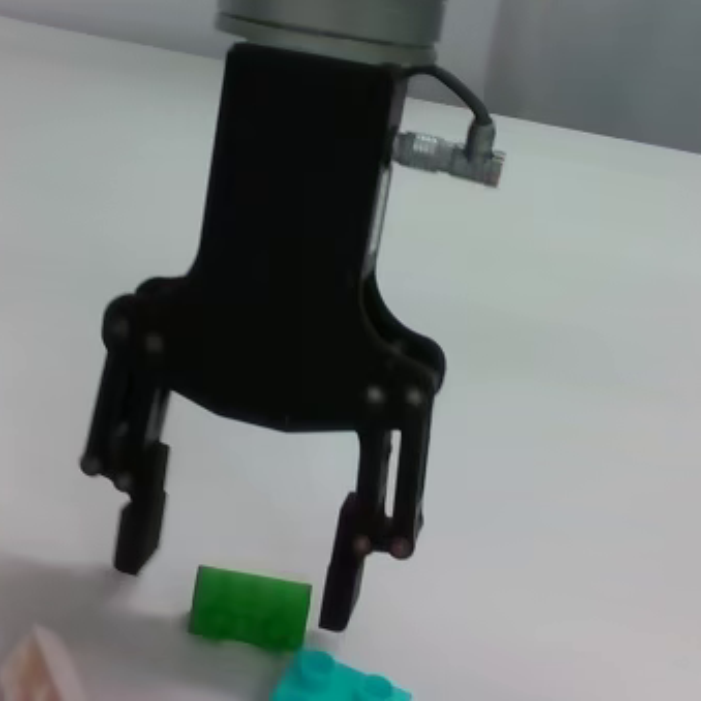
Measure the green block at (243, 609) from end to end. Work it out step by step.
True span ≈ 3.1 cm
Endpoints: (192, 600), (306, 620)
Span in the image = √((306 − 192)² + (620 − 600)²) = 116 px
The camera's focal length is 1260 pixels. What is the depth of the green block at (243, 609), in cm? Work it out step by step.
Distance = focal length × true span ÷ span in the image = 1260 × 3.1 ÷ 116 = 33.7 cm
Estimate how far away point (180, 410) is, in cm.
43.7
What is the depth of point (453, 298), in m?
0.541
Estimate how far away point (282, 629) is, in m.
0.340
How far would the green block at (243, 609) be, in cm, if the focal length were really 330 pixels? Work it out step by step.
Distance = focal length × true span ÷ span in the image = 330 × 3.1 ÷ 116 = 8.8 cm
